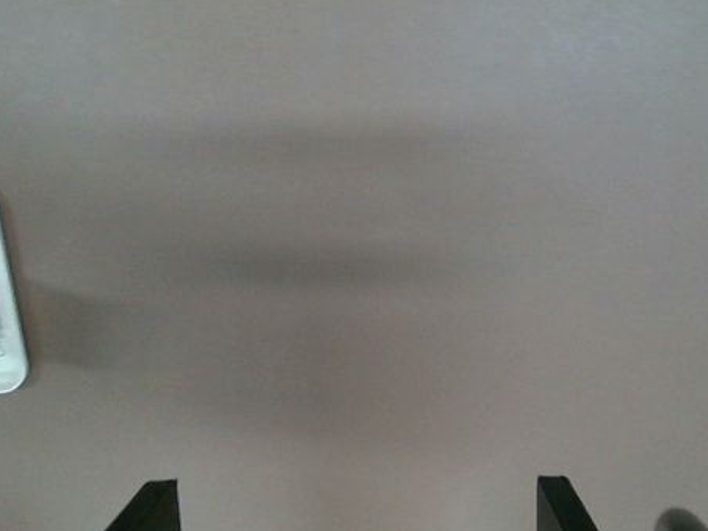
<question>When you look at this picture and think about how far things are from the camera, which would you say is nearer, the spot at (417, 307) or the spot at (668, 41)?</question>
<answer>the spot at (668, 41)</answer>
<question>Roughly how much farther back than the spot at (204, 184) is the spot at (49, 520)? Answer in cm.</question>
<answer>15.8 centimeters</answer>
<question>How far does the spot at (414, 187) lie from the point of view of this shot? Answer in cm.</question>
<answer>51.9 centimeters</answer>
